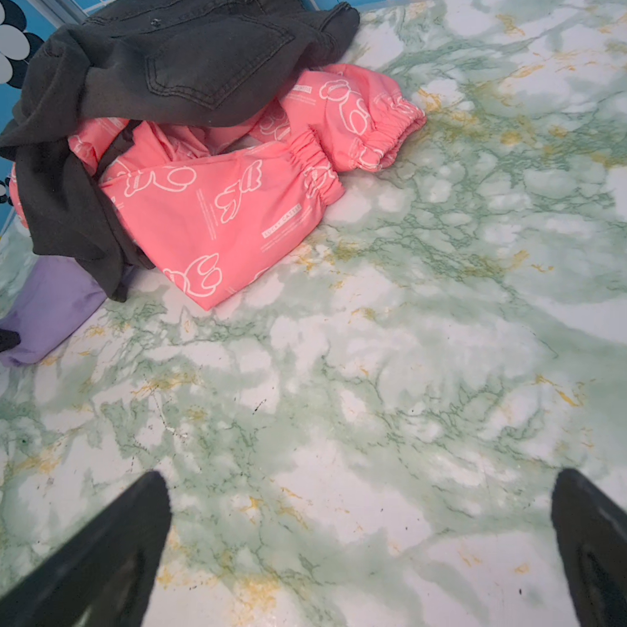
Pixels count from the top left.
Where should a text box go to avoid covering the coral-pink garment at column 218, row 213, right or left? right
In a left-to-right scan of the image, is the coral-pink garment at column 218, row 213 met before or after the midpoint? before
